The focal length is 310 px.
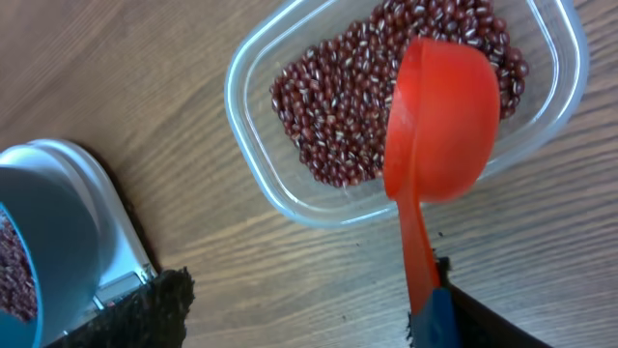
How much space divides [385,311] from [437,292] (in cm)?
18.1

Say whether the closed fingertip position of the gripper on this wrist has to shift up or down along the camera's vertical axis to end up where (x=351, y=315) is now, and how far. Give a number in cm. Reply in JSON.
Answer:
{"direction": "down", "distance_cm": 7.9}

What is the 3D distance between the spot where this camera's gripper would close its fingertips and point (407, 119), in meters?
0.07

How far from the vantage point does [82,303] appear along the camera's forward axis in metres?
0.28

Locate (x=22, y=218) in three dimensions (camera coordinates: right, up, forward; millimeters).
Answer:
(-206, -33, 225)

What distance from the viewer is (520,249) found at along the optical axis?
0.20 metres

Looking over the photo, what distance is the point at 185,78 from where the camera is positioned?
267 mm

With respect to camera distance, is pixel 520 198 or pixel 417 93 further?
pixel 520 198

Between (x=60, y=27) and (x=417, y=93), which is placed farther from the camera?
(x=60, y=27)

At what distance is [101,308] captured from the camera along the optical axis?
317 millimetres

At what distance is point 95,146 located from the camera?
31.3 cm

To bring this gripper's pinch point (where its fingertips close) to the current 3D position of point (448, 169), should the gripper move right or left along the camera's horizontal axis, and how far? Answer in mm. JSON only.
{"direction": "right", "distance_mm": 49}

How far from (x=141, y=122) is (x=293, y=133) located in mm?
167

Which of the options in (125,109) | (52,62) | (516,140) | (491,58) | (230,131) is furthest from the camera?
(52,62)

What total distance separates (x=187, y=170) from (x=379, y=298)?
194 millimetres

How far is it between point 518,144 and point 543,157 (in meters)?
0.08

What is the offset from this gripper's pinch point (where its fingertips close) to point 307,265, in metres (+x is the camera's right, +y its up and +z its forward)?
(0.001, -0.041, 0.161)

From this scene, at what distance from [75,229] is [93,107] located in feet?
0.40

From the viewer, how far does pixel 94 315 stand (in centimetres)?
32.3

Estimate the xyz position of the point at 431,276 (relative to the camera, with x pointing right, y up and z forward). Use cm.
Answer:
(3.4, -2.8, 8.5)

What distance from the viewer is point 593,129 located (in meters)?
0.18

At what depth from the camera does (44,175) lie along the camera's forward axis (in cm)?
27.0

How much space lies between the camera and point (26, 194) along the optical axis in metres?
0.24

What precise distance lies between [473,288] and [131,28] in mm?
350

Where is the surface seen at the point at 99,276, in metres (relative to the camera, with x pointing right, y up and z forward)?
(-0.200, -0.101, 0.300)

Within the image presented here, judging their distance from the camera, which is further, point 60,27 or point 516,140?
point 60,27

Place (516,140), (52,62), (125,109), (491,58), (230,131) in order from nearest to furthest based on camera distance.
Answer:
(516,140)
(491,58)
(230,131)
(125,109)
(52,62)
